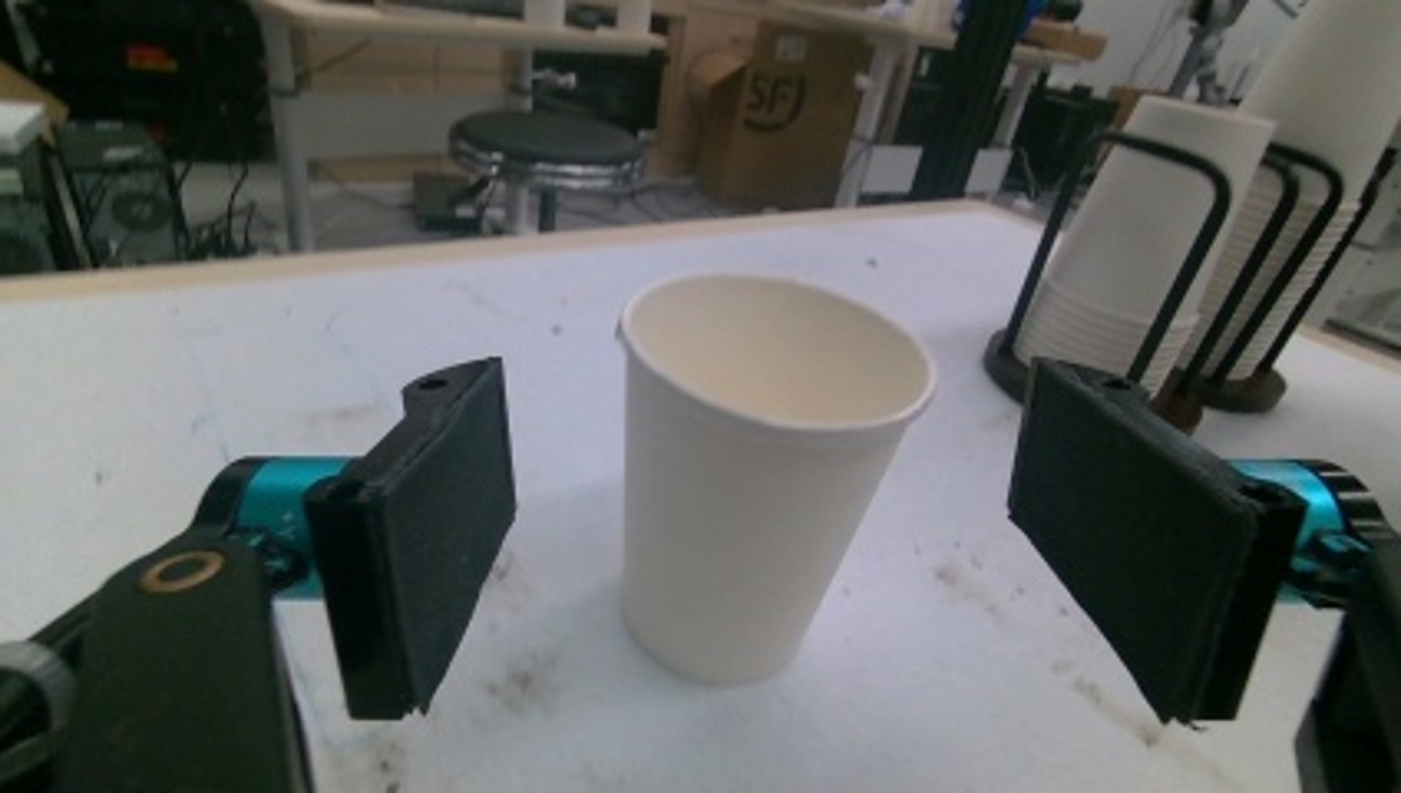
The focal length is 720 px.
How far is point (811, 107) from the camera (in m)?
2.623
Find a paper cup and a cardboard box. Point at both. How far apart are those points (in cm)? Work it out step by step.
Paper cup: pixel (781, 381), depth ≈ 20.1 cm
Cardboard box: pixel (784, 100), depth ≈ 258.7 cm
Gap across the image ≈ 110.1 cm
Depth gap = 258.7 − 20.1 = 238.6 cm
Straight-line distance = √(gap across the image² + depth gap²) = √(110.1² + 238.6²) = 262.8 cm
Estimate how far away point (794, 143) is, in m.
2.685
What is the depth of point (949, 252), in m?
0.561
